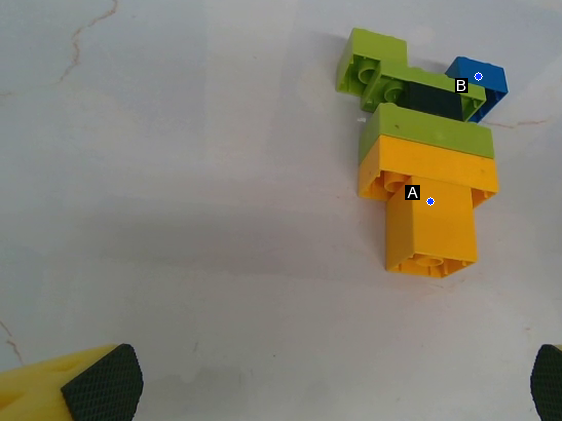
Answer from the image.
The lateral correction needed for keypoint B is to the right.
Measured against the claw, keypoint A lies right.
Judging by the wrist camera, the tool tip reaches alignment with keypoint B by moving up.
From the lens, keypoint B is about 23 centimeters away.
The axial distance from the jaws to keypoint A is 10 centimeters.
